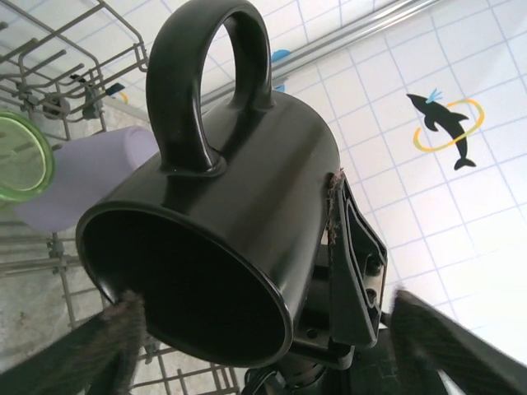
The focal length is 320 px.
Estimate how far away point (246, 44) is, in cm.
12.1
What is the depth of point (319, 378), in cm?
22.1
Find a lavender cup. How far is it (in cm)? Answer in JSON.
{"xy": [90, 176], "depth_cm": 27.6}
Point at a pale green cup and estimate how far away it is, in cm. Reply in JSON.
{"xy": [20, 156], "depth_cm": 22.9}
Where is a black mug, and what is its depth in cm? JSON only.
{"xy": [247, 188], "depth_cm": 9.9}
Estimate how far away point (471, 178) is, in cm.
61.9
